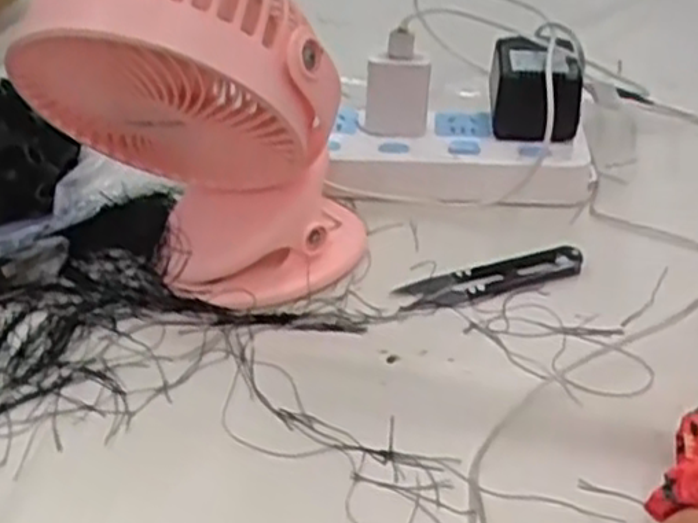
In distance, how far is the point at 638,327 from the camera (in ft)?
1.423

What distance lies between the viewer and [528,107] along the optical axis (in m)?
0.510

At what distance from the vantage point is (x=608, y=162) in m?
0.569

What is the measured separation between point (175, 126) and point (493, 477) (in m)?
0.204

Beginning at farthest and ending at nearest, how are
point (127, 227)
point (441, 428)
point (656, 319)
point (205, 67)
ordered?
point (127, 227) → point (656, 319) → point (441, 428) → point (205, 67)

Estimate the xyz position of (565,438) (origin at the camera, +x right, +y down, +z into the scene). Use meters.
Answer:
(0.092, 0.075, 0.389)

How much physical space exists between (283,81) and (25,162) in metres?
0.219

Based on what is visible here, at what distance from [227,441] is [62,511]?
7.3 centimetres

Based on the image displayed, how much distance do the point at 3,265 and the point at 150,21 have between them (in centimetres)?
17.8

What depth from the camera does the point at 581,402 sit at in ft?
1.300

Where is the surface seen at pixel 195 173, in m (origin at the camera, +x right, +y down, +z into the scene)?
(-0.076, -0.044, 0.445)

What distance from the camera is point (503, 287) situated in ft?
1.533

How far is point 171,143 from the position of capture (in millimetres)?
418

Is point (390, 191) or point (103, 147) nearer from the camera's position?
point (103, 147)

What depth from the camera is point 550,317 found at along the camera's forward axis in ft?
1.471

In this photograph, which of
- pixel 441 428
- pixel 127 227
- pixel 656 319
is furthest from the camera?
pixel 127 227

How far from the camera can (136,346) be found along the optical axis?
16.57 inches

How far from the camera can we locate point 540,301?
45.7cm

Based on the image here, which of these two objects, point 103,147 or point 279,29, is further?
point 103,147

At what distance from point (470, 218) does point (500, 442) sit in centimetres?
16.9

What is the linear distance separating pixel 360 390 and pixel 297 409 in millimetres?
30

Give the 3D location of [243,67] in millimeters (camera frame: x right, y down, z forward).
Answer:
(-41, -75, 348)

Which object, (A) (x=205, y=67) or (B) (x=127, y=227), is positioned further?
(B) (x=127, y=227)
